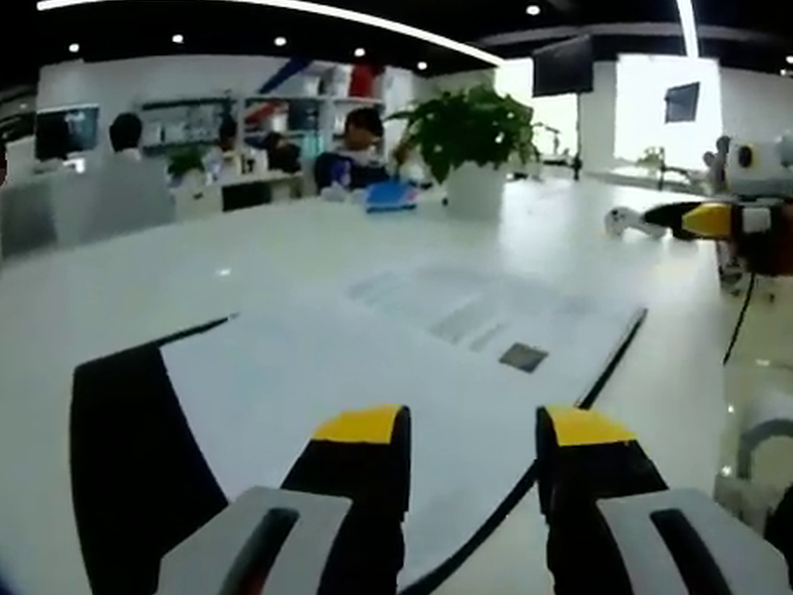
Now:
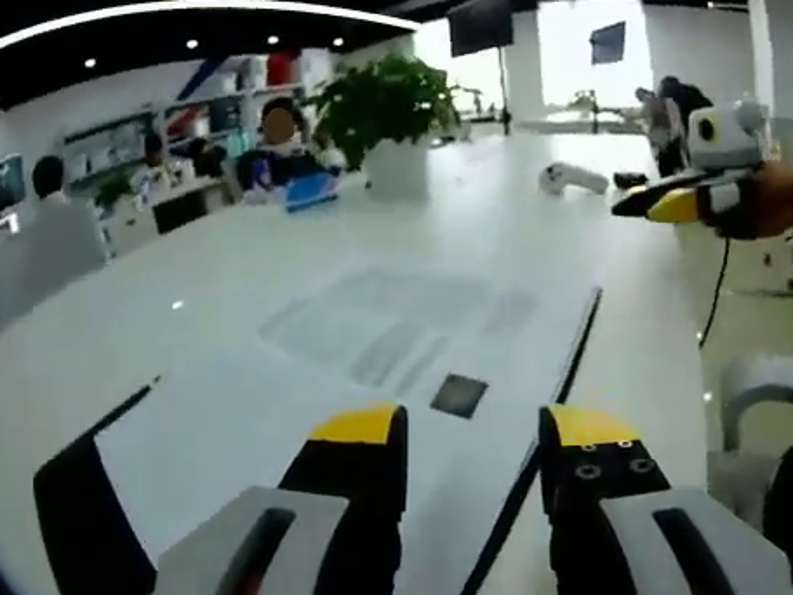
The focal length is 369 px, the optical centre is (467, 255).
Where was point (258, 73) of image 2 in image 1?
[340, 82]
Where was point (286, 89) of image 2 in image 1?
[367, 102]
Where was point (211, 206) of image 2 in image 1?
[277, 197]
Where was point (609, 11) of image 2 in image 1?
[686, 70]
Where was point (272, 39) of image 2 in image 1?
[358, 51]
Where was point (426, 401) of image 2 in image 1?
[495, 357]
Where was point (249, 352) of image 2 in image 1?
[331, 309]
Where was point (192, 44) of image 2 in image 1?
[280, 41]
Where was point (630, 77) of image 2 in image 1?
[700, 139]
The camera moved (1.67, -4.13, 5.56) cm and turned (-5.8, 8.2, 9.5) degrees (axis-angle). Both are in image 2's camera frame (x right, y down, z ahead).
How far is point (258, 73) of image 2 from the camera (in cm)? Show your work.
Match in image 1: (340, 82)
Lens distortion: too large to triangulate
Estimated depth ~ 443.2 cm
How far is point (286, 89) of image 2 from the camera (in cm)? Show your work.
Match in image 1: (367, 102)
Lens distortion: too large to triangulate
Estimated depth ~ 481.2 cm
